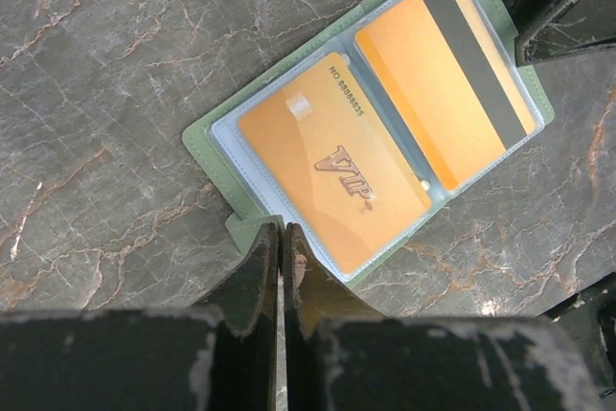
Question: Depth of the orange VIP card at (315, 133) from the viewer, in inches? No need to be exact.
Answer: 7

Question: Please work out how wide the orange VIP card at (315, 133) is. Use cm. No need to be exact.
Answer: 5

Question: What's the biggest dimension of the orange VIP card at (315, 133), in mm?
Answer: 85

